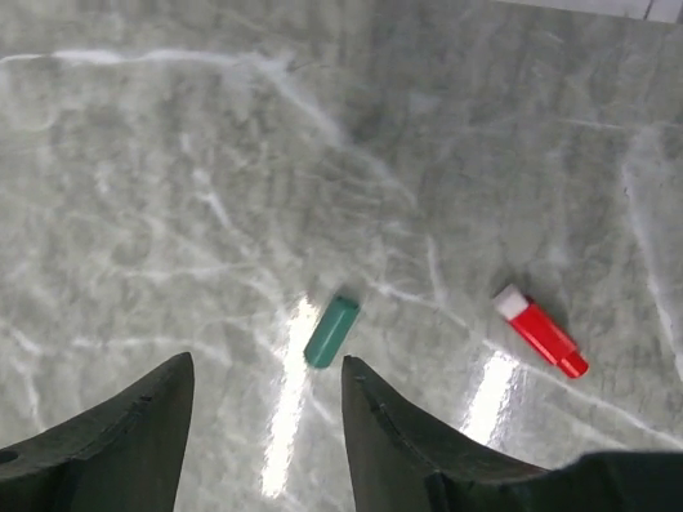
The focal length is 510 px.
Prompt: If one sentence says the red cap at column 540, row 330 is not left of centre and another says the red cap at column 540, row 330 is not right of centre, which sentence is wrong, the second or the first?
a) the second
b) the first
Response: a) the second

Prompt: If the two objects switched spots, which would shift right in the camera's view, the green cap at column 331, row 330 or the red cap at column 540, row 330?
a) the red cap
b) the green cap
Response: b) the green cap

